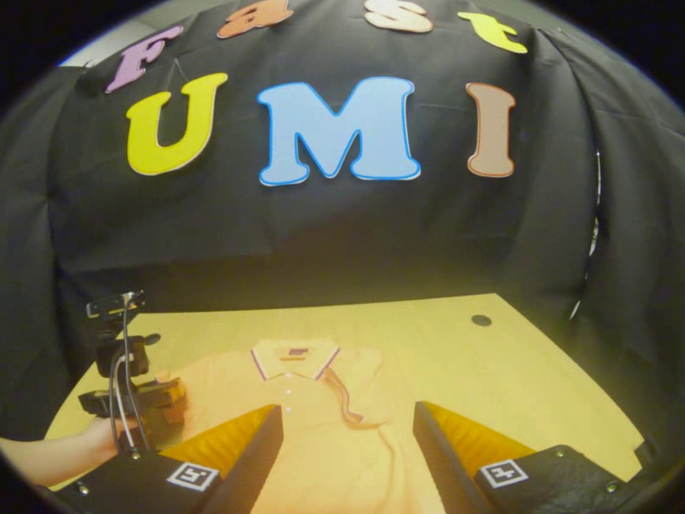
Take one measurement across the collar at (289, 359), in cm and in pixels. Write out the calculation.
Real size ≈ 15.4 cm
Edge pixels: (254, 360), (334, 358)
Size in the image = sqrt((334 - 254)^2 + (360 - 358)^2) = 80 px
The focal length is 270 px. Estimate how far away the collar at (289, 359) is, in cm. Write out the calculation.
Depth = focal length * real size / size in the image = 270 * 15.4 / 80 = 52.0 cm
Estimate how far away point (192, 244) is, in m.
0.573
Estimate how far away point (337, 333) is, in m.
0.583
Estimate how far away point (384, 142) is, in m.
0.489
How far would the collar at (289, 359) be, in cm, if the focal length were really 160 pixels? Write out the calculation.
Depth = focal length * real size / size in the image = 160 * 15.4 / 80 = 30.8 cm
